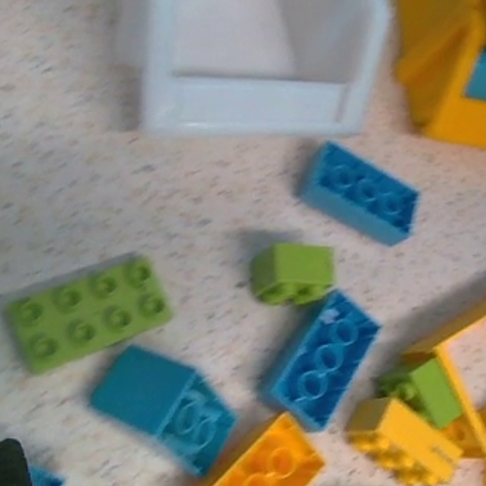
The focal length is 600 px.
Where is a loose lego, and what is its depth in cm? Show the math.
Pixel: (327, 357)
Edges: (293, 339), (352, 379)
Size in the image = sqrt((352 - 293)^2 + (379 - 339)^2) = 71 px
Physical size ≈ 3.5 cm
Distance = focal length * physical size / size in the image = 600 * 3.5 / 71 = 29.6 cm
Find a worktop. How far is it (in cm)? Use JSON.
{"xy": [43, 166], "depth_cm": 27.4}
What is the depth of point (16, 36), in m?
0.287
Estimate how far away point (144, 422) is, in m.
0.230
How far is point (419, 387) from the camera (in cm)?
29.6
